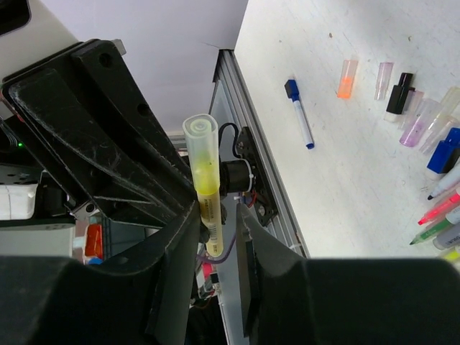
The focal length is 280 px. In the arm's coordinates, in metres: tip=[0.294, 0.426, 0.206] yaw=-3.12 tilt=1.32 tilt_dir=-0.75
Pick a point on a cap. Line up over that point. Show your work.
Cap: at (399, 93)
Where the gripper would land: (445, 189)
Error right in the picture ≈ -0.040 m
Error up in the picture ≈ 0.075 m
Picture right, in the arm's axes = (cos(yaw), sin(yaw)) = (cos(-3.12), sin(-3.12)) = (-1.000, -0.022)
Picture up, in the arm's axes = (-sin(yaw), cos(yaw)) = (0.022, -1.000)
Move = error right × picture right + error up × picture up = -0.040 × (-1.000, -0.022) + 0.075 × (0.022, -1.000) = (0.042, -0.074) m
New position = tip + move = (0.294, 0.426) + (0.042, -0.074) = (0.336, 0.352) m
Length of the move = √(0.042² + (-0.074)²) = 0.085 m
Lined up before the move (within 0.02 m)? 0.085 ≥ 0.02, so no
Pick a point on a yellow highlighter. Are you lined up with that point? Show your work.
Yellow highlighter: at (200, 127)
Where the gripper would land: (445, 189)
Error right in the picture ≈ 0.029 m (measured parallel to the ground, though from here the point appears left of the landing spot)
Error up in the picture ≈ 0.041 m
Picture right, in the arm's axes = (cos(yaw), sin(yaw)) = (cos(-3.12), sin(-3.12)) = (-1.000, -0.022)
Picture up, in the arm's axes = (-sin(yaw), cos(yaw)) = (0.022, -1.000)
Move = error right × picture right + error up × picture up = 0.029 × (-1.000, -0.022) + 0.041 × (0.022, -1.000) = (-0.028, -0.042) m
New position = tip + move = (0.294, 0.426) + (-0.028, -0.042) = (0.266, 0.384) m
Length of the move = √((-0.028)² + (-0.042)²) = 0.050 m
Lined up (within 0.02 m)? 0.050 ≥ 0.02, so no
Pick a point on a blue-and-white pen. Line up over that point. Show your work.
Blue-and-white pen: at (291, 88)
Where the gripper would land: (445, 189)
Error right in the picture ≈ -0.214 m
Error up in the picture ≈ 0.104 m
Picture right, in the arm's axes = (cos(yaw), sin(yaw)) = (cos(-3.12), sin(-3.12)) = (-1.000, -0.022)
Picture up, in the arm's axes = (-sin(yaw), cos(yaw)) = (0.022, -1.000)
Move = error right × picture right + error up × picture up = -0.214 × (-1.000, -0.022) + 0.104 × (0.022, -1.000) = (0.216, -0.099) m
New position = tip + move = (0.294, 0.426) + (0.216, -0.099) = (0.510, 0.327) m
Length of the move = √(0.216² + (-0.099)²) = 0.238 m
Lined up before the move (within 0.02 m)? 0.238 ≥ 0.02, so no
